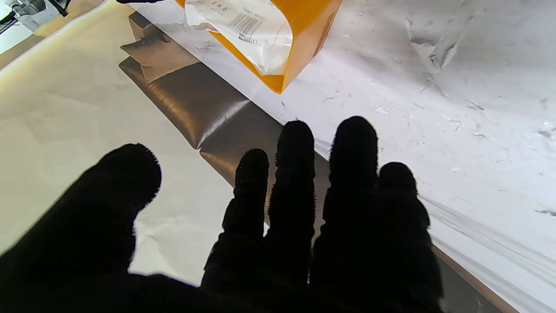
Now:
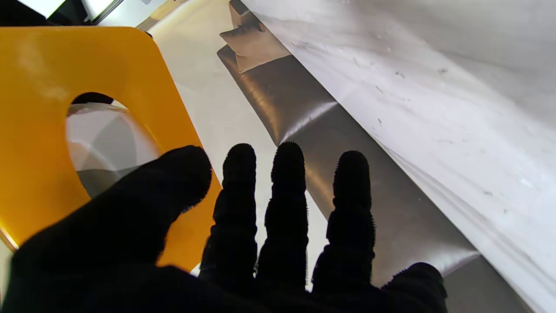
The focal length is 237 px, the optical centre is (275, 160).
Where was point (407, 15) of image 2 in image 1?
out of view
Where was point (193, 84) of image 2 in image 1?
[93, 98]
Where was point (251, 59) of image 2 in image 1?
[158, 69]
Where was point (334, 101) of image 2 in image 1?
[246, 100]
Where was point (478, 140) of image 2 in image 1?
[346, 85]
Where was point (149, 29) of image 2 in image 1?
[33, 46]
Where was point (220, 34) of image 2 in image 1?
[121, 47]
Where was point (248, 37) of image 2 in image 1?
[153, 48]
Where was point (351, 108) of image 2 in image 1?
[261, 103]
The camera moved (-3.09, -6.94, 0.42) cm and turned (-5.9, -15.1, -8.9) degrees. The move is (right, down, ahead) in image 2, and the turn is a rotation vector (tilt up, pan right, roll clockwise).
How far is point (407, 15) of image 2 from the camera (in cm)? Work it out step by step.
Match in image 1: out of view, so can't triangulate
Estimated depth ≈ 18.6 cm
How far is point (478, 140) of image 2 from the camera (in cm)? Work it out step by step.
Match in image 1: (346, 85)
Lens distortion: small
Without the rotation = (346, 85) rotated by (5.9, 15.1, 8.9) degrees = (442, 64)
Shift in y = 64 - 140 = -76 px
Pixels from centre = 64 - 160 = -96 px
Depth = (focal length * move down - pixels from centre * move ahead) / shift = (237 * (-6.94) - (-96) * 0.42) / (-76) = (-1644.78 - (-40.32)) / (-76) = -1604.46 / (-76) = 21.1 cm
